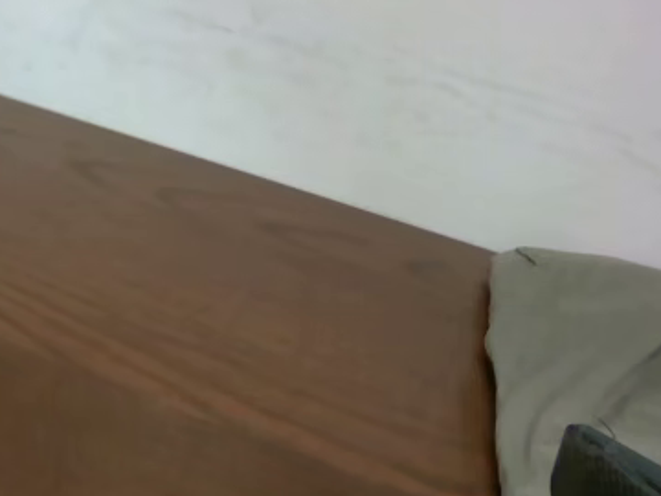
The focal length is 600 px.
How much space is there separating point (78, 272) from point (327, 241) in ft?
0.750

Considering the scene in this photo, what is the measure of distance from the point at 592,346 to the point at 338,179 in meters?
0.297

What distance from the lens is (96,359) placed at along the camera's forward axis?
34.1cm

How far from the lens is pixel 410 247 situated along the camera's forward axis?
1.915ft

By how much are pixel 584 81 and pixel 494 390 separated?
293 millimetres

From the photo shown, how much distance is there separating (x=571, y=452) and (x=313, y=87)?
0.536 m

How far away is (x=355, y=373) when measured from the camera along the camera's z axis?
397 millimetres

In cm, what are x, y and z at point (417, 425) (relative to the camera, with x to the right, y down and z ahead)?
(5.2, 10.8, 37.1)

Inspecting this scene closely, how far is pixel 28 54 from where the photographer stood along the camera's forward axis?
63.7cm

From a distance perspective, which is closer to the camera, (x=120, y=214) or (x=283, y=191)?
(x=120, y=214)

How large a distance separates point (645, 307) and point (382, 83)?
0.965 ft

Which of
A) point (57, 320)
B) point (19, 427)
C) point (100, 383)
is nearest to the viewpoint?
point (19, 427)

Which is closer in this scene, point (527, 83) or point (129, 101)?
point (527, 83)

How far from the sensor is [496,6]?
1.753 ft

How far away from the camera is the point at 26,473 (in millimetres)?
265

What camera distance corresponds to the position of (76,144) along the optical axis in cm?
59.6

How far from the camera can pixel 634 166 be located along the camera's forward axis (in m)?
0.568

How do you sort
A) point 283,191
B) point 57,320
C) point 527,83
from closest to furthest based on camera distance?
point 57,320, point 527,83, point 283,191

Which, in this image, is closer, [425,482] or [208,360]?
[425,482]

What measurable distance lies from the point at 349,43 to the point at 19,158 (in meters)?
0.332

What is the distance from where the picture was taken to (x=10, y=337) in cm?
33.6

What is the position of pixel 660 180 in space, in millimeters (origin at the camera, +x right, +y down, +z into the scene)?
(293, -60, 569)

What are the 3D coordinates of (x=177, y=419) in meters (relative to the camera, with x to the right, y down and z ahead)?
(-0.084, 0.094, 0.319)
